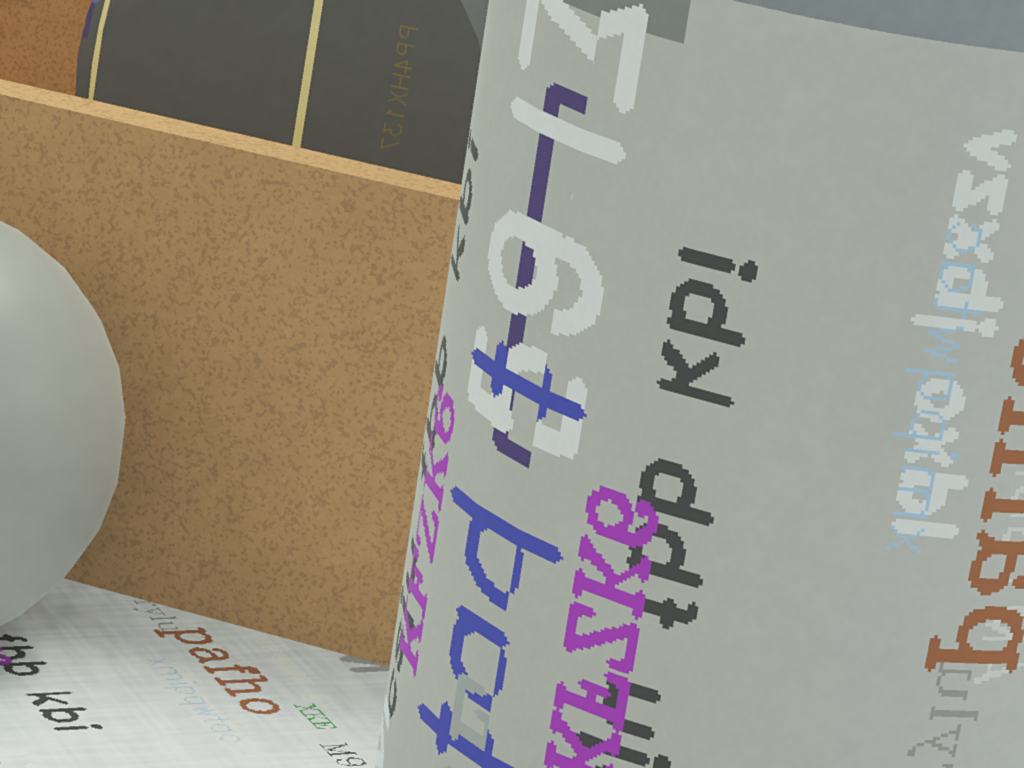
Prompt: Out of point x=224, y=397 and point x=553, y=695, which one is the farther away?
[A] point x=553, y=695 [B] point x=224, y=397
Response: [B] point x=224, y=397

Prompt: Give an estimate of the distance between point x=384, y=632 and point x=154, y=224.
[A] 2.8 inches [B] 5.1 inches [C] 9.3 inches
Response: [A] 2.8 inches

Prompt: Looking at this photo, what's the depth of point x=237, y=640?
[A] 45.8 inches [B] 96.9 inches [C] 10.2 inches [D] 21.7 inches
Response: [D] 21.7 inches

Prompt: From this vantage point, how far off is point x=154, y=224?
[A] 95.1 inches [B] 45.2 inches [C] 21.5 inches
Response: [C] 21.5 inches

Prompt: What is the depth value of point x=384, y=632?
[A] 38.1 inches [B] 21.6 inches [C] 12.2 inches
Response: [B] 21.6 inches

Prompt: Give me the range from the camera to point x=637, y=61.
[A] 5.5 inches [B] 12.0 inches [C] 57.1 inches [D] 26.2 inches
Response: [B] 12.0 inches

